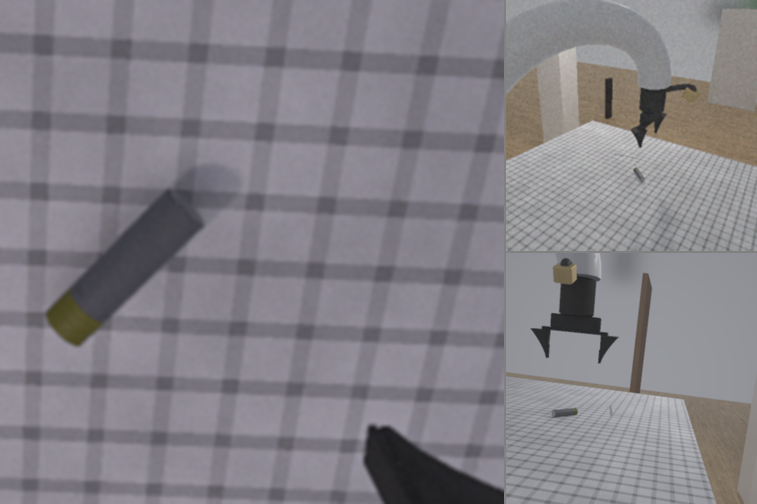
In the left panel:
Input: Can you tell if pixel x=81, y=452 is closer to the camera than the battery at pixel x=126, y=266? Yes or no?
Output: No.
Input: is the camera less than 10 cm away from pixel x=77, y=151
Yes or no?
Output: No.
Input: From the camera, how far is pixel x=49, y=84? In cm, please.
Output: Approximately 22.9 cm.
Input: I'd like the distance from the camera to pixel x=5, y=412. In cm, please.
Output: Roughly 26.6 cm.
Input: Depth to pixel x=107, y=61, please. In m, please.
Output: Depth: 0.230 m.
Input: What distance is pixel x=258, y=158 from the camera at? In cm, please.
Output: 24.7 cm or so.
